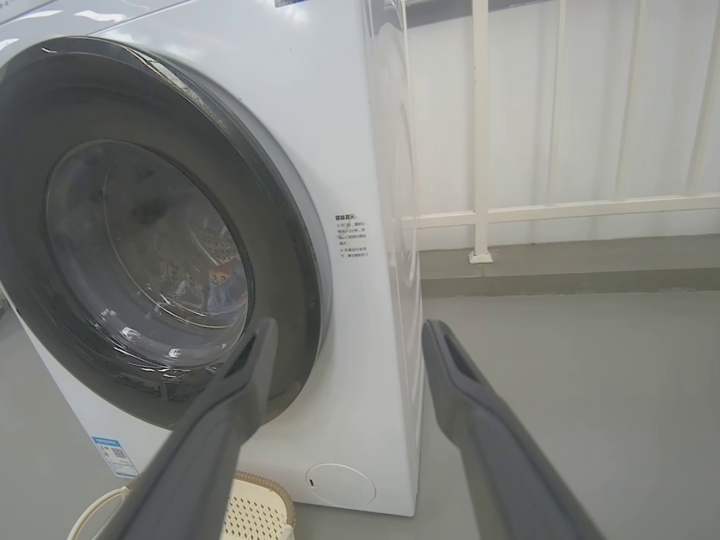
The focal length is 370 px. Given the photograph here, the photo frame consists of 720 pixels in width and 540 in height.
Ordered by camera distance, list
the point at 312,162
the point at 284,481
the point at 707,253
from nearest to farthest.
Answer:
the point at 312,162
the point at 284,481
the point at 707,253

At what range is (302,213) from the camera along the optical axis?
336mm

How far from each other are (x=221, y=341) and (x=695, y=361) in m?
0.929

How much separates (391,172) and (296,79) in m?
0.136

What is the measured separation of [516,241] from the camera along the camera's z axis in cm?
118.2

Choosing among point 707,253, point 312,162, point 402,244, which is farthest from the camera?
point 707,253

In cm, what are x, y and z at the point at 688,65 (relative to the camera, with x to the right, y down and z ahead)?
(78.4, -48.8, 87.1)

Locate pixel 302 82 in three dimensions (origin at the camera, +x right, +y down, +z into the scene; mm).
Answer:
(-50, -163, 313)

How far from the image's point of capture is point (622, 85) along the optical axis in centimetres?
91.3

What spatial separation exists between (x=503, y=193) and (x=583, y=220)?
269 millimetres

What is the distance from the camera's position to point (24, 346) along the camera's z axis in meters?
1.229

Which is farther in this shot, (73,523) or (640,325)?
(640,325)

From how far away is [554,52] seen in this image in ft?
2.987

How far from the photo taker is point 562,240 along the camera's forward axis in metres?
1.158

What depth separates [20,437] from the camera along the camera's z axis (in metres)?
0.798

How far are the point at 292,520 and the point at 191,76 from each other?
49.2cm

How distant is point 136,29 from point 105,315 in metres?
0.365

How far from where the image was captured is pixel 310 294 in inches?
13.75

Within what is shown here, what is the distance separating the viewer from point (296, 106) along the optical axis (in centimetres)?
32.2

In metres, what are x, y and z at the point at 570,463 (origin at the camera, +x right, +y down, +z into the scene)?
(0.338, 0.312, 0.597)

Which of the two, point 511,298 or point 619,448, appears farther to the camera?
point 511,298

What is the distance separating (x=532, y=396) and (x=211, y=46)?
78.6 centimetres

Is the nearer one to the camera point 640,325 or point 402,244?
point 402,244
